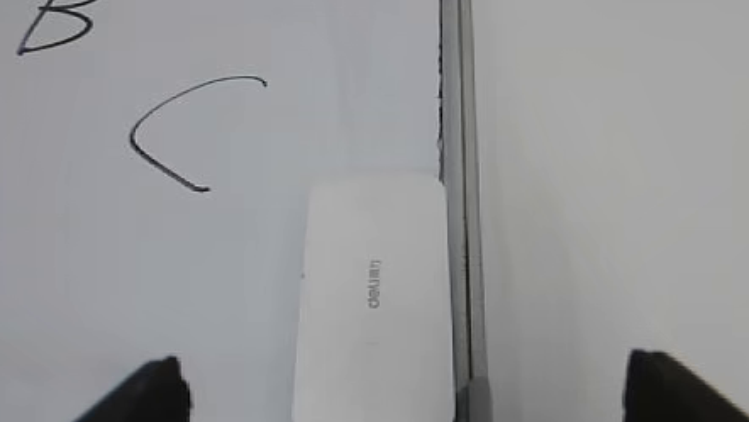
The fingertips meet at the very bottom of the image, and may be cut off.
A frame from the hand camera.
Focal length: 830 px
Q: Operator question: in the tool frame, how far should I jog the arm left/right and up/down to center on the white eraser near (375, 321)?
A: left: 0.8 centimeters, down: 9.7 centimeters
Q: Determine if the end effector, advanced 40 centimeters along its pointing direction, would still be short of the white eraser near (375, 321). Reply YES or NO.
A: NO
